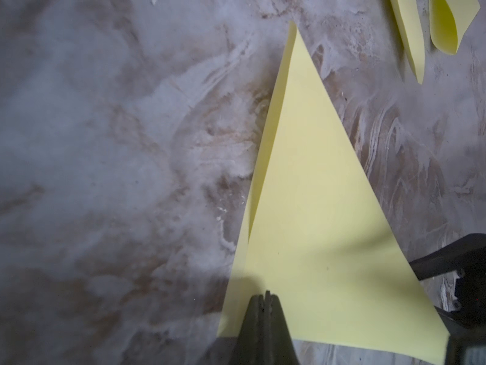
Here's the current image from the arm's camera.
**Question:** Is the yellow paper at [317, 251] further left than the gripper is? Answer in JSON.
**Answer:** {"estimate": false}

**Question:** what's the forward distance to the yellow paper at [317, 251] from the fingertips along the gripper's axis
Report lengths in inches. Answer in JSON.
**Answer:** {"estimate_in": 0.8}

